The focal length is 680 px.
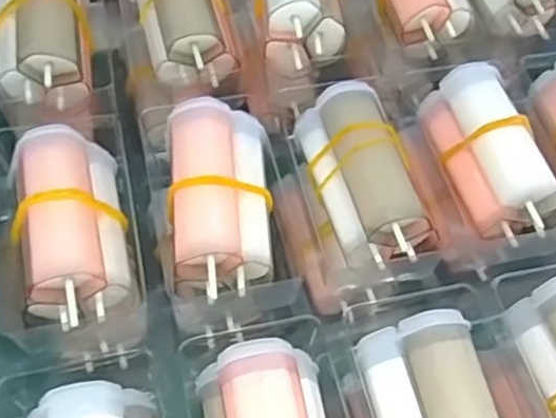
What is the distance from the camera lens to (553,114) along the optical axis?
27.2 cm

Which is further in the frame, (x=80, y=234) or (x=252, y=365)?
(x=80, y=234)

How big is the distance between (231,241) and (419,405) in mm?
79

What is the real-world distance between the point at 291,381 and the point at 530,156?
4.77 inches

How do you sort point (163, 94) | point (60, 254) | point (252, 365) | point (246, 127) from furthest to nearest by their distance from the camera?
point (163, 94)
point (246, 127)
point (60, 254)
point (252, 365)

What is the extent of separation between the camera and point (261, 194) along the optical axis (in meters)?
0.239

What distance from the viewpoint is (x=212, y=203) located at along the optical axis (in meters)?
0.229

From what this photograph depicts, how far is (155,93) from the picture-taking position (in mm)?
304

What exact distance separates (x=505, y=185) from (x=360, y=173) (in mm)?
54

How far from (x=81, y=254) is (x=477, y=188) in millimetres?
142

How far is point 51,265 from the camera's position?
21.5 cm

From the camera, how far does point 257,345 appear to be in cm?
20.0

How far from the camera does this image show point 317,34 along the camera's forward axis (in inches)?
11.18

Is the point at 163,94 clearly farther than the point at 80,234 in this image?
Yes

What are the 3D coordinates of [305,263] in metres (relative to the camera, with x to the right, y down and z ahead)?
(0.012, 0.022, 0.276)

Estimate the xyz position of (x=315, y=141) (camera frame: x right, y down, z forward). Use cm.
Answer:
(1.5, -2.5, 25.9)

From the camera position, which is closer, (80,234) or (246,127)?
(80,234)

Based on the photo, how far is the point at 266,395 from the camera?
0.629ft

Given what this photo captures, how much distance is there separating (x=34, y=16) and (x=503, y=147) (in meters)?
0.184

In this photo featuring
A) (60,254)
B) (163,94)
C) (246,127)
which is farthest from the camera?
(163,94)

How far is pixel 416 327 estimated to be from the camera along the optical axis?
7.97 inches

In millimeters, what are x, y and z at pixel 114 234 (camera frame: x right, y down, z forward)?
(-56, 9, 236)

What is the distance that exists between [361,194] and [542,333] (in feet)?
0.246
